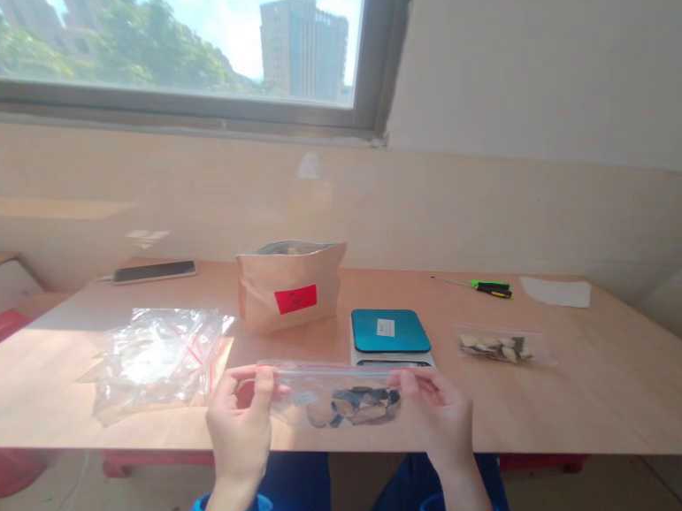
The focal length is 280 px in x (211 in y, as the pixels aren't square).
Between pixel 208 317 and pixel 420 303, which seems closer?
pixel 208 317

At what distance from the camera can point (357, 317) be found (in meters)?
0.517

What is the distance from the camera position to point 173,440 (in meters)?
0.317

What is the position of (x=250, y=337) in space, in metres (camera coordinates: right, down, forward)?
(-0.161, 0.196, 0.490)

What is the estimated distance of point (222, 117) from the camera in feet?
1.847

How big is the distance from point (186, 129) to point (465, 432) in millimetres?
738

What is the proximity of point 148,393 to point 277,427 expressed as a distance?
7.33 inches

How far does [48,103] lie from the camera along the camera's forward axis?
52.8 cm

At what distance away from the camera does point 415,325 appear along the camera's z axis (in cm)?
49.8

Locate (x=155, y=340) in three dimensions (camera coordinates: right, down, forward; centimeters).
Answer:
(-28.4, 17.4, 42.4)

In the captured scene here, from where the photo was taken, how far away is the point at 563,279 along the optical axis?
738 mm

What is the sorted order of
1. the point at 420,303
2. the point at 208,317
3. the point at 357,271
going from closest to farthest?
the point at 208,317 < the point at 420,303 < the point at 357,271

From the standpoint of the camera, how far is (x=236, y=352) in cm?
46.2

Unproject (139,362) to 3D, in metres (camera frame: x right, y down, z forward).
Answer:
(-0.287, 0.205, 0.392)

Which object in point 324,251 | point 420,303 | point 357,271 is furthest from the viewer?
point 357,271

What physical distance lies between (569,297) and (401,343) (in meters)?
0.497

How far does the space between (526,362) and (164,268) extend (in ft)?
2.604

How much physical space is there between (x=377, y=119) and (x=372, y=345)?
1.792 feet

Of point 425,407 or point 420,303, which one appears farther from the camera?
point 420,303

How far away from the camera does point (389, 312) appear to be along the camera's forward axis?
20.97 inches

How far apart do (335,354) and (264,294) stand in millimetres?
176

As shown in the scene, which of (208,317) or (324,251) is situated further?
(208,317)

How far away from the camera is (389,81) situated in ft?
1.725
